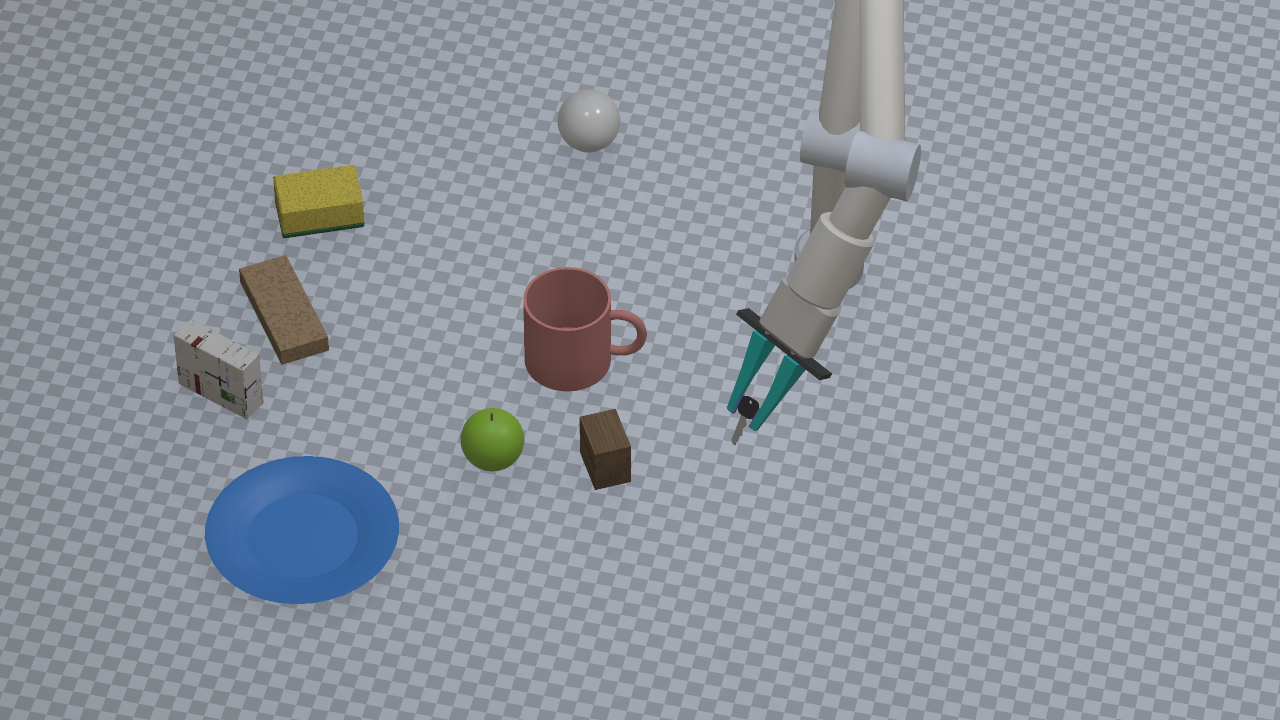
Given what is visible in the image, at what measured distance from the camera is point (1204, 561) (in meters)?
4.149

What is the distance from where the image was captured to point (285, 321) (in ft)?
14.198

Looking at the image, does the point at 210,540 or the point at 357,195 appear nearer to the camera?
the point at 210,540

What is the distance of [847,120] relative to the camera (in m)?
4.240

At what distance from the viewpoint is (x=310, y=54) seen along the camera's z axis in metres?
4.626

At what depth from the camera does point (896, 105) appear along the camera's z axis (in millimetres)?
4007

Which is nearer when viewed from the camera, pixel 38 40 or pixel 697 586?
pixel 697 586

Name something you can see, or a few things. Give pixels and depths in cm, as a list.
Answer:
- block [605,449]: 417.2 cm
- plate [302,530]: 416.3 cm

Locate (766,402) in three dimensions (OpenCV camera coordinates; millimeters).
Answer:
(122, 41, 4097)

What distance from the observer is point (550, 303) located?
14.163ft

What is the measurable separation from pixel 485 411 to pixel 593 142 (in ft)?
1.359

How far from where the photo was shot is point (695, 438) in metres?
4.253

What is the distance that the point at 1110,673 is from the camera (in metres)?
4.054

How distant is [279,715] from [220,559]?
19.2cm

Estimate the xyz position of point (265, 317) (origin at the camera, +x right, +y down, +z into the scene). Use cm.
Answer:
(-38.1, -4.3, 433.1)

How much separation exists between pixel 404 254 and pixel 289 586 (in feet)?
1.525

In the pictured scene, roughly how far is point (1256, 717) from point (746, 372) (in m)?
0.585
